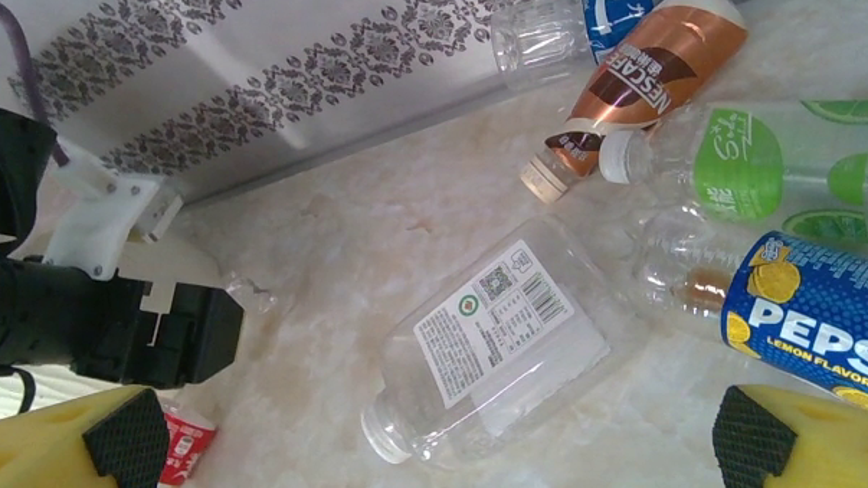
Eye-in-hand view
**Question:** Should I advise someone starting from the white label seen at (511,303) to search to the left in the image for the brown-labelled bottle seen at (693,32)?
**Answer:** no

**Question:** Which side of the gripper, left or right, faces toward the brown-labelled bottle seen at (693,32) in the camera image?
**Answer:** right

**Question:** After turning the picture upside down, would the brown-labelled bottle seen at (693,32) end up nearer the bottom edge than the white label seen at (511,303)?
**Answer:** yes

